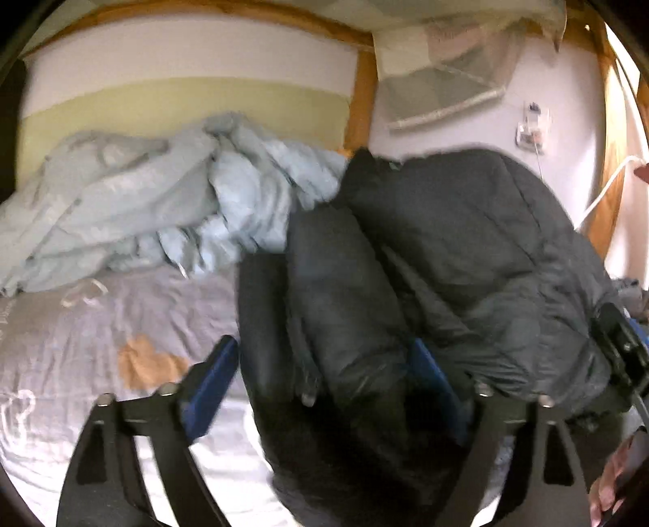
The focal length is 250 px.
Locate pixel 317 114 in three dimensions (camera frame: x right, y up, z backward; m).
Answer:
(-0.024, 0.654, -0.904)

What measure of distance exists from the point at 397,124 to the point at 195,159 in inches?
27.42

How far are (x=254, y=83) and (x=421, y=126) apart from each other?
2.102 feet

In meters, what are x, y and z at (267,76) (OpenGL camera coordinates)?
(-0.211, 0.735, -0.716)

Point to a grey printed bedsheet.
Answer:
[102, 324]

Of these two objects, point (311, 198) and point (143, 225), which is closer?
point (143, 225)

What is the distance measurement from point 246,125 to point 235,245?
1.315 feet

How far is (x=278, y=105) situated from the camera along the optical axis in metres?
0.801

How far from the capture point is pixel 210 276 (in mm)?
530

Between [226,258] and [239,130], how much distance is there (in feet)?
1.337

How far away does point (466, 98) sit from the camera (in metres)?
0.509

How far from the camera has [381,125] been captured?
92.1 centimetres

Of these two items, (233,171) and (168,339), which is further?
(233,171)

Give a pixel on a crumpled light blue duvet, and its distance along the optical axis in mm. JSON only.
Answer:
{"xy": [162, 202], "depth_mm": 460}

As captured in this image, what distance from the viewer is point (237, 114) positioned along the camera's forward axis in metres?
0.669

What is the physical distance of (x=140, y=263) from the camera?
503 mm

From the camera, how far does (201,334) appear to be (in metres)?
0.370

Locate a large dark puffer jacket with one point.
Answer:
[466,251]

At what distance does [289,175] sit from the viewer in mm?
645

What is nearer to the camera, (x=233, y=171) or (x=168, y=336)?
(x=168, y=336)
